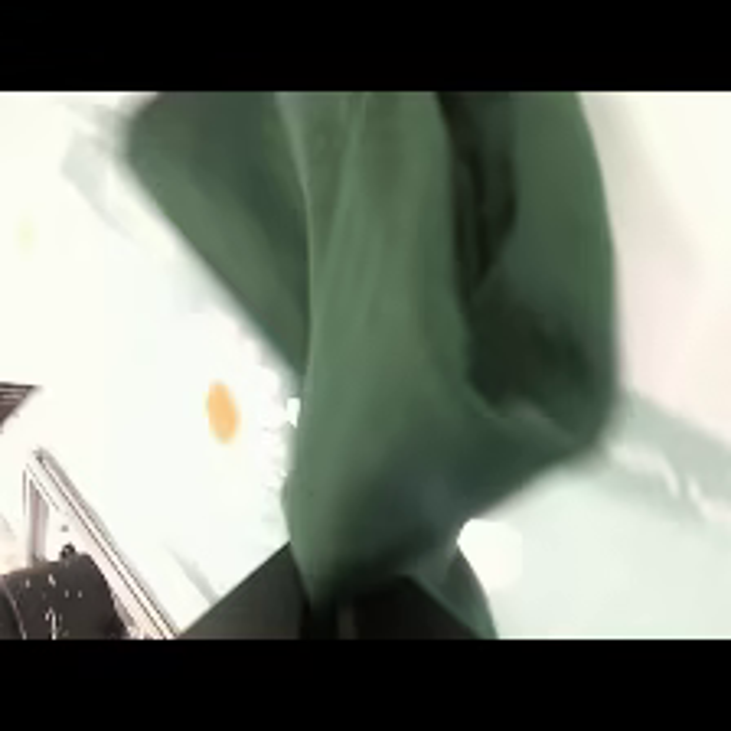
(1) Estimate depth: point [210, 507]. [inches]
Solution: The depth is 19.1 inches.
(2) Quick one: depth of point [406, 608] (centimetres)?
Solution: About 14.2 centimetres from the camera.
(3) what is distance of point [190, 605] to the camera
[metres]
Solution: The depth is 0.535 metres.
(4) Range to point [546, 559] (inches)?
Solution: It's 11.4 inches away.
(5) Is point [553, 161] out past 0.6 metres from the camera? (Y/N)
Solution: N
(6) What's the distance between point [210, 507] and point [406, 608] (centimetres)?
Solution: Best guess: 35.6 centimetres.
